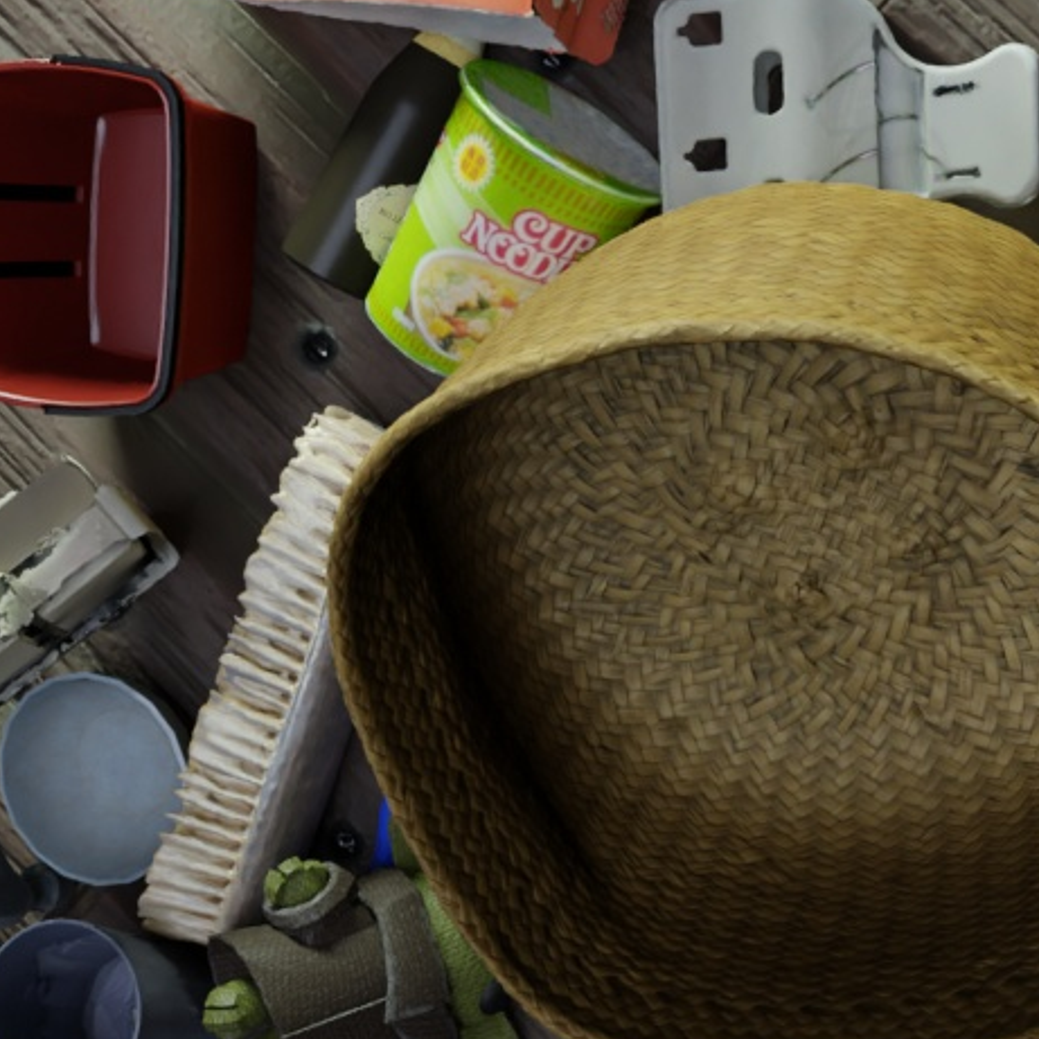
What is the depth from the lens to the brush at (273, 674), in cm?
94.2
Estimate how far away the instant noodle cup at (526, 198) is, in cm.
85.6
